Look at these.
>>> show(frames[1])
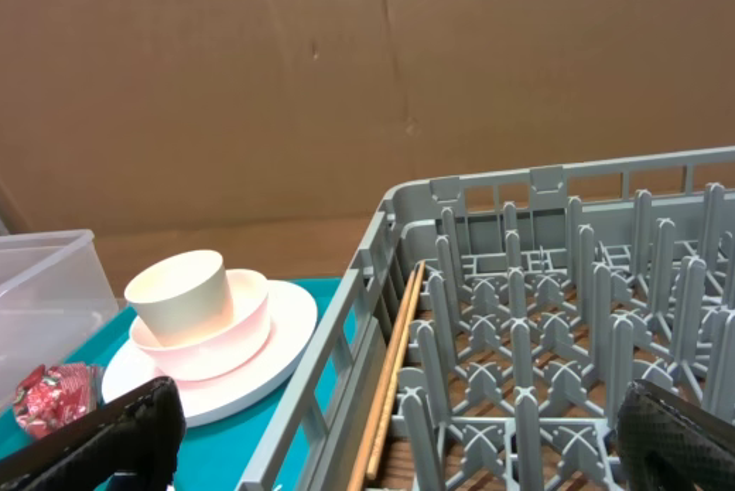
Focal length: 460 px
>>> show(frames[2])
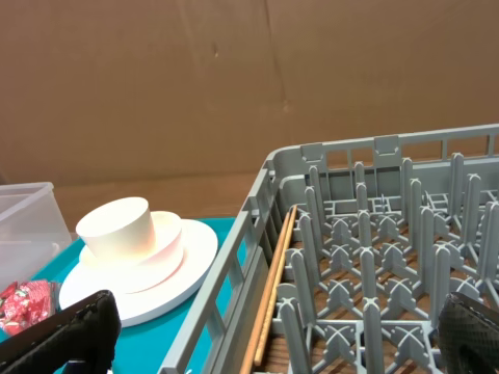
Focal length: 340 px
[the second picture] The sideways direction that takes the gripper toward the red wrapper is left.
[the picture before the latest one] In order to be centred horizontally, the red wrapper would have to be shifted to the right.
